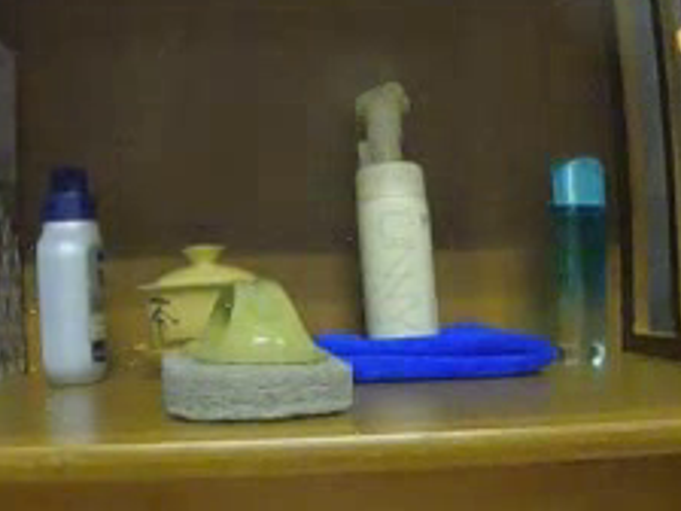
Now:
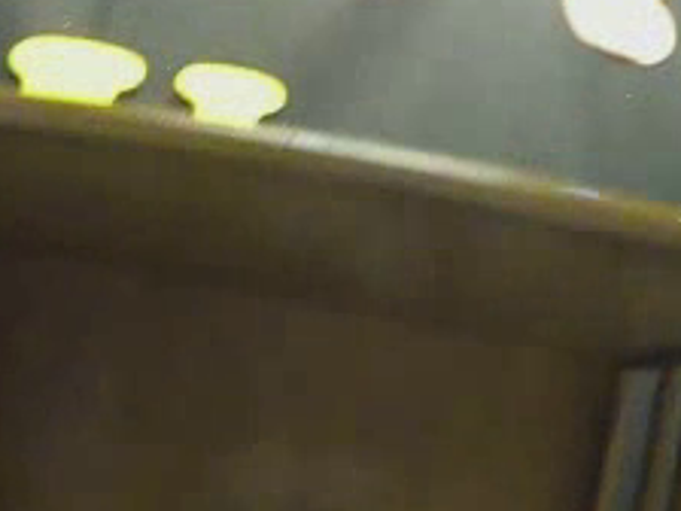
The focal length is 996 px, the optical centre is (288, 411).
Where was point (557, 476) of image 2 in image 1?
[576, 35]
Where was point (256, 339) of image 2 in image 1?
out of view
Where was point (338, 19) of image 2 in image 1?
out of view
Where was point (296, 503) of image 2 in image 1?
[351, 88]
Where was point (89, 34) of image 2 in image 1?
out of view
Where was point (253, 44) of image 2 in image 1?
out of view
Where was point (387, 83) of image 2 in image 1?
out of view
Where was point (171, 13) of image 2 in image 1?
out of view
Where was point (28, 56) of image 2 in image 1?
out of view
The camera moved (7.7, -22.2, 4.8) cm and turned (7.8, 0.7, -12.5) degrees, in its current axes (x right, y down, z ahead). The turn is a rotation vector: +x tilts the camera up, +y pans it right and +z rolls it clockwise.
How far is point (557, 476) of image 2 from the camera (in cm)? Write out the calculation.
Same point in image 1: (576, 35)
Lens distortion: too large to triangulate
Estimated depth ~ 65.4 cm
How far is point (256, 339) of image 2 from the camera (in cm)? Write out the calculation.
Same point in image 1: out of view, so can't triangulate
Estimated depth ~ 64.7 cm
